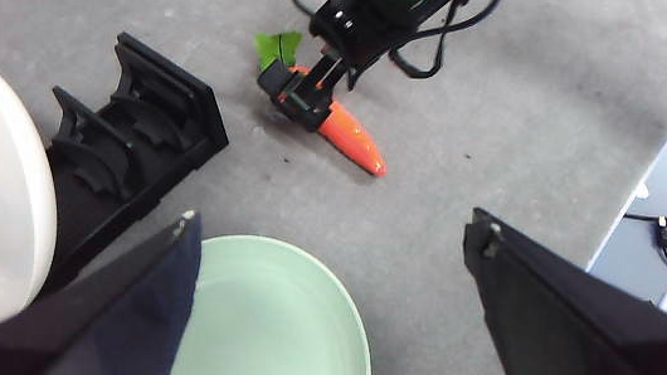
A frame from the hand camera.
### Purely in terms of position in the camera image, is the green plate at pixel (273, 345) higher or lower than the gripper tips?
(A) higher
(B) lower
(B)

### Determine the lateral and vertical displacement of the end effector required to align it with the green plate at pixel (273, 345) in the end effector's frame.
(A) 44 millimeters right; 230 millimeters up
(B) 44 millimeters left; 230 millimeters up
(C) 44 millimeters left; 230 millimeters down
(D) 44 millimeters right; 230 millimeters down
(C)

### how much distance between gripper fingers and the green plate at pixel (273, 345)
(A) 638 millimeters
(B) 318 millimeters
(B)

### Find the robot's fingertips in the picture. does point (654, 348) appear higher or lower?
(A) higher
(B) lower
(B)

